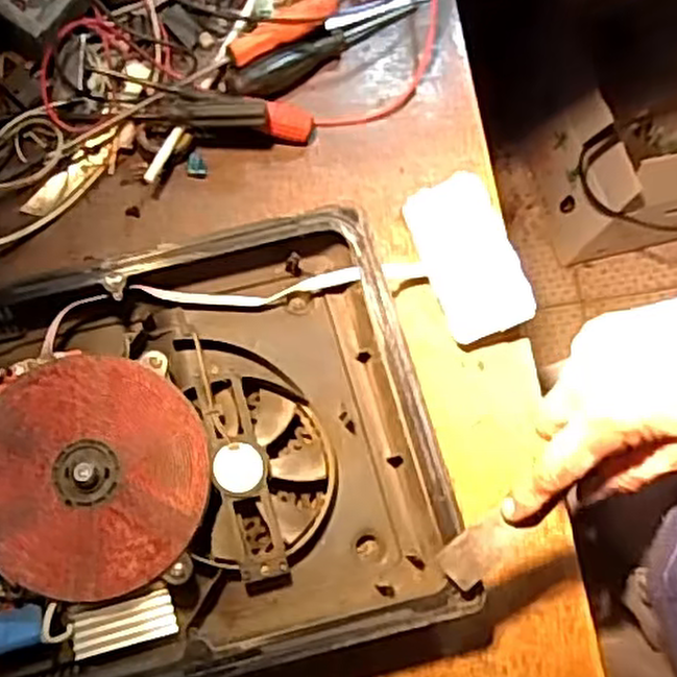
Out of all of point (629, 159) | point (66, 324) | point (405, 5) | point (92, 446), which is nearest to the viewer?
point (92, 446)

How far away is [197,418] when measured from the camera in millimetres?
472

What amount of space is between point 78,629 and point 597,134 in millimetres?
938

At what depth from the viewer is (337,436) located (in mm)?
507

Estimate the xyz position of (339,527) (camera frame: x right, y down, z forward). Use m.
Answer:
(-0.001, 0.121, 0.499)

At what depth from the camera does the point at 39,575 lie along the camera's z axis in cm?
43.5

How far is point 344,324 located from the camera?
1.727ft

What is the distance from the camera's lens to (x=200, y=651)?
0.432 metres

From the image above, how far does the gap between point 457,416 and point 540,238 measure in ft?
3.029

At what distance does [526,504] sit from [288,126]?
30.4 centimetres

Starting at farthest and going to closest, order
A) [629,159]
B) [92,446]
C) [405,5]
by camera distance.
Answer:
[629,159]
[405,5]
[92,446]

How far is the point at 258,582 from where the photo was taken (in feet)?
1.538

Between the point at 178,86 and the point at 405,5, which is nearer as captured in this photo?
the point at 178,86

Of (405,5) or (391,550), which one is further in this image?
(405,5)

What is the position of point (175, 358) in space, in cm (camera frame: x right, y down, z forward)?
(-10.8, 1.3, 50.4)

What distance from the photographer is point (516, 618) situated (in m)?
0.514

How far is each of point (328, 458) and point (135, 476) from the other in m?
0.125

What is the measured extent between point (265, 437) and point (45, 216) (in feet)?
0.752

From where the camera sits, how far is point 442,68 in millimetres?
611

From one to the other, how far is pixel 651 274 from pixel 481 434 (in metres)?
0.983

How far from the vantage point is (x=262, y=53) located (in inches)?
22.01

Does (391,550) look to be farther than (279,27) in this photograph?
No

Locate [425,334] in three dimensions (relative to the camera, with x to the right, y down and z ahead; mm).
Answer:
(58, -3, 555)
